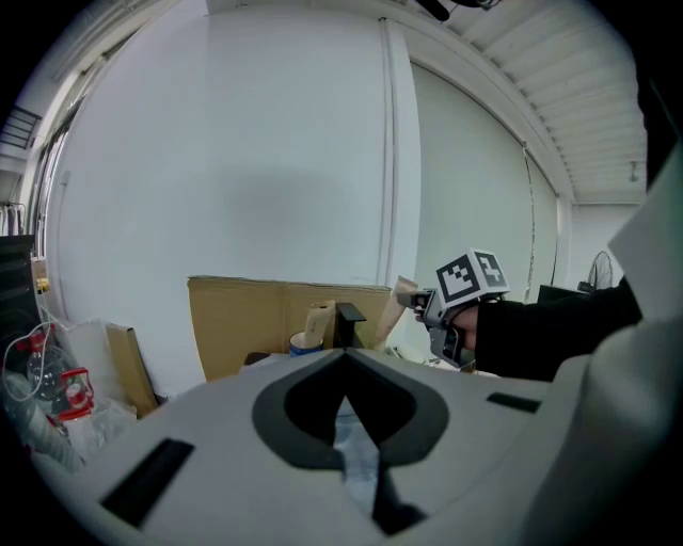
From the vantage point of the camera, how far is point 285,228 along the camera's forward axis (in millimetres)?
437

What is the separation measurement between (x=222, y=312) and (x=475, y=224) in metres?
1.289

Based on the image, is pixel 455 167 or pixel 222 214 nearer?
pixel 222 214

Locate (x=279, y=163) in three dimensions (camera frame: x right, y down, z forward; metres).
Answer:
(-0.189, -0.322, 0.404)

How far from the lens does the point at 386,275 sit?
0.497 m

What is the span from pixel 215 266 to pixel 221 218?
14.3 cm

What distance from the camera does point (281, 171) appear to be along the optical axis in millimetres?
409

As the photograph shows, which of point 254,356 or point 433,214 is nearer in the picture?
point 254,356

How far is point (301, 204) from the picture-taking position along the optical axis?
43.7 centimetres

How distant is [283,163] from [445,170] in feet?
2.726

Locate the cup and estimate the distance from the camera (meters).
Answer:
(304,342), 0.323 meters

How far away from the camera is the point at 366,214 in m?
0.480

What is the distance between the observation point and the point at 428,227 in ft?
2.362

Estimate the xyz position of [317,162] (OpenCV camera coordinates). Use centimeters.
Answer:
(-7.8, -33.3, 42.8)

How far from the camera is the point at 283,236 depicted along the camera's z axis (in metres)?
0.438

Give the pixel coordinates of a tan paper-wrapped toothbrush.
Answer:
(318,320)

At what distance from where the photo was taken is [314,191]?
1.441 feet

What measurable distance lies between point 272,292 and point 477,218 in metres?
1.153

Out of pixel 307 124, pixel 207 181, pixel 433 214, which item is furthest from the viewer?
pixel 433 214
